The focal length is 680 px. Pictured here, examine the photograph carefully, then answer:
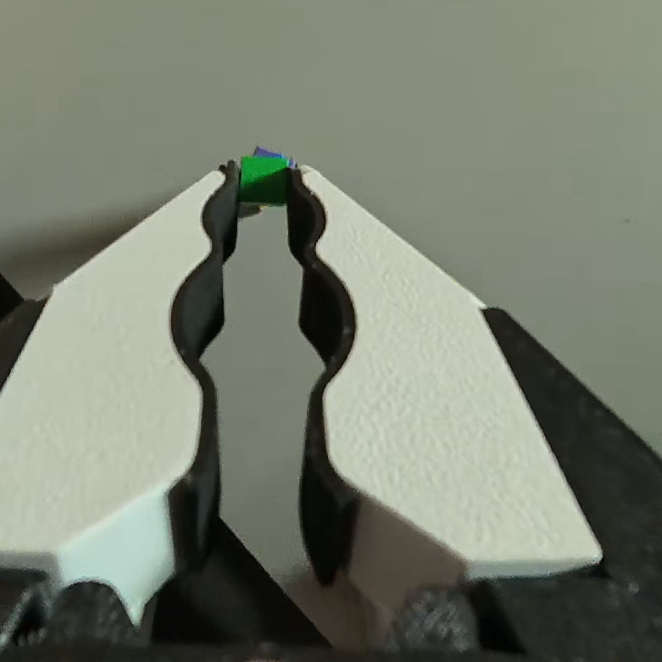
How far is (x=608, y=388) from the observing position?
0.727ft

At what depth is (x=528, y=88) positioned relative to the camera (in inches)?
8.21

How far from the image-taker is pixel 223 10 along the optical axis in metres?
0.196

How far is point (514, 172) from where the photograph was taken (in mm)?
211

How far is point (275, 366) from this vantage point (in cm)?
21.1

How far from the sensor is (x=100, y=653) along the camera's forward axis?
0.184 ft

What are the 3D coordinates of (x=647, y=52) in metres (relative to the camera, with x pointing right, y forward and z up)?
(0.097, 0.211, 0.087)

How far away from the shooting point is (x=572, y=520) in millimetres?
73

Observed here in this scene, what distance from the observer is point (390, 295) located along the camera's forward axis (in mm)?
98

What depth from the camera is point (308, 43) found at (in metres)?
0.200
